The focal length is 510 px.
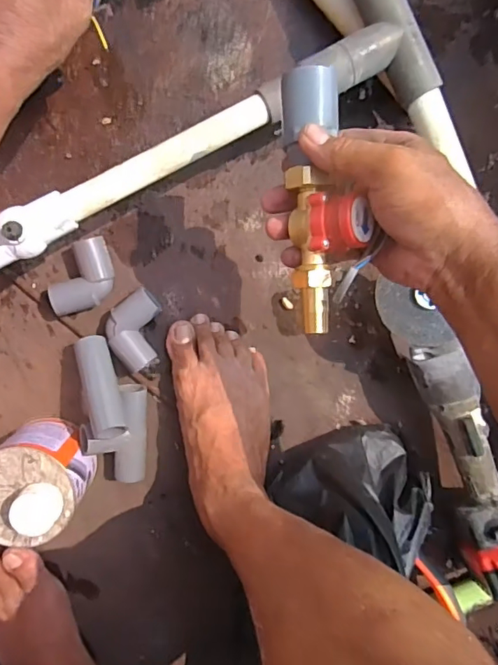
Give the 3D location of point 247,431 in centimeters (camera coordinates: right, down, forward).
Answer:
(-0.2, 10.3, 52.6)

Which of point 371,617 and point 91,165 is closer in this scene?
point 371,617

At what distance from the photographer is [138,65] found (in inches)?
20.29

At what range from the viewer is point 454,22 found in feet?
1.745

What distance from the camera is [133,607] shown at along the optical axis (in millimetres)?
594

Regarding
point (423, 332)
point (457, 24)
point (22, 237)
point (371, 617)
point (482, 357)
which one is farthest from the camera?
point (457, 24)

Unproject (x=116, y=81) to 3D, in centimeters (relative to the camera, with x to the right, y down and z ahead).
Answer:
(-13.5, -25.5, 51.6)

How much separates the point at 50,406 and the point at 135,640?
0.978ft

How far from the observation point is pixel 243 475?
0.494m

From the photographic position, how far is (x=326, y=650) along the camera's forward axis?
27.2 centimetres

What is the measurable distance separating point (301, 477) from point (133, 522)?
20.5 cm

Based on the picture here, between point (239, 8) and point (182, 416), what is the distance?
419 mm

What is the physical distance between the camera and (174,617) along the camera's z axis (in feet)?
1.967

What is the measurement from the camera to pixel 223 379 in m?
0.525

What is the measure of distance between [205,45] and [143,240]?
0.681ft

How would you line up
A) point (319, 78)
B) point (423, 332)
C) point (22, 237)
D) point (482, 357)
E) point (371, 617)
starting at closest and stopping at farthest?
point (371, 617)
point (482, 357)
point (319, 78)
point (22, 237)
point (423, 332)

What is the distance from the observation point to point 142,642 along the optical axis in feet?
1.975

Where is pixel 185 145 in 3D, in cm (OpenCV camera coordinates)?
(-5.5, -16.3, 44.2)

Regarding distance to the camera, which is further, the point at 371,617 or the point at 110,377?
the point at 110,377

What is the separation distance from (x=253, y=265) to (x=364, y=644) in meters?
0.376

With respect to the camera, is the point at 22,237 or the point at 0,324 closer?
the point at 22,237

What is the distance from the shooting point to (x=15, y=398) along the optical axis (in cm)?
55.6

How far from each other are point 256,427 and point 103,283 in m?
0.217
